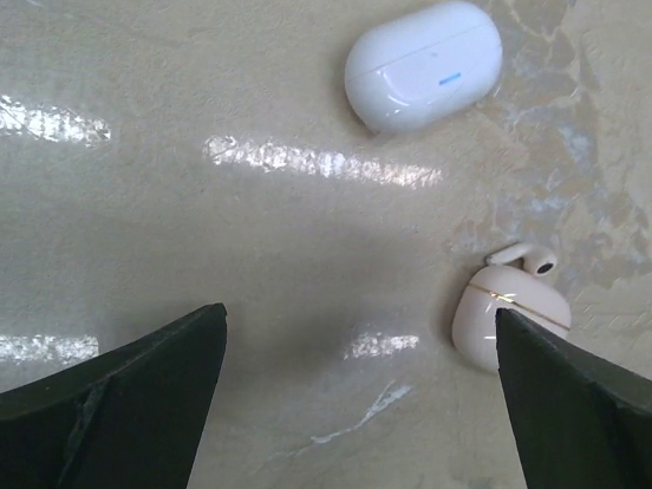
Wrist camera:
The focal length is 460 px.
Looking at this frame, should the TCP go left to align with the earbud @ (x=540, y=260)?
nope
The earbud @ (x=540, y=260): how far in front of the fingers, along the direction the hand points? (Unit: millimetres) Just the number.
47
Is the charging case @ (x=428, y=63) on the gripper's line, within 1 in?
nope
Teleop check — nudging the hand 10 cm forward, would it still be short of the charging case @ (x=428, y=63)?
nope
